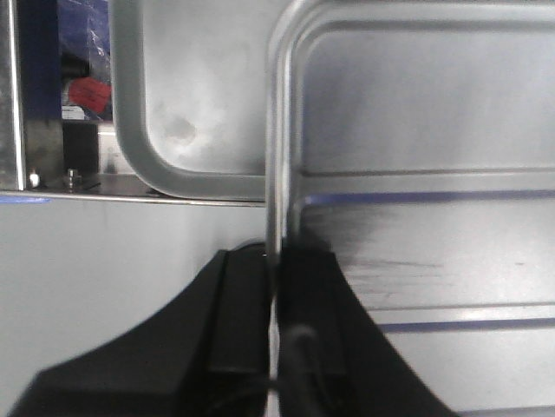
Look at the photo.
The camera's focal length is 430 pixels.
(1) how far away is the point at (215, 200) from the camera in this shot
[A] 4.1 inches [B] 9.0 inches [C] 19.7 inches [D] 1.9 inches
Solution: B
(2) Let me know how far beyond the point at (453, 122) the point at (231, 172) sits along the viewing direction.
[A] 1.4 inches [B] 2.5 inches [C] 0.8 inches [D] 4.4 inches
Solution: D
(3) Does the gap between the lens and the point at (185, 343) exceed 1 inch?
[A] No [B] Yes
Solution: B
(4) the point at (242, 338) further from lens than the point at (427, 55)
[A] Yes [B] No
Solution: B
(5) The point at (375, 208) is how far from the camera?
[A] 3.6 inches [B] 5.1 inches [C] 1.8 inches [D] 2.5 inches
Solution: B
